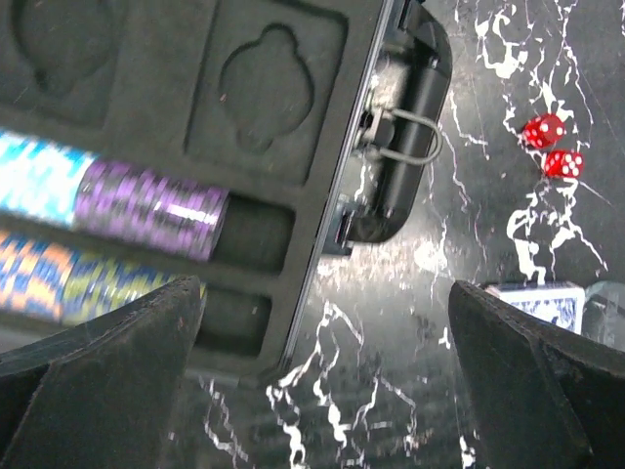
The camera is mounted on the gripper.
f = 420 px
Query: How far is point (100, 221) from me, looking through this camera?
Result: 20.9 cm
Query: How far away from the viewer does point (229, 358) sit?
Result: 24.5 cm
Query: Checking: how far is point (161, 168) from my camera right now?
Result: 21.9 cm
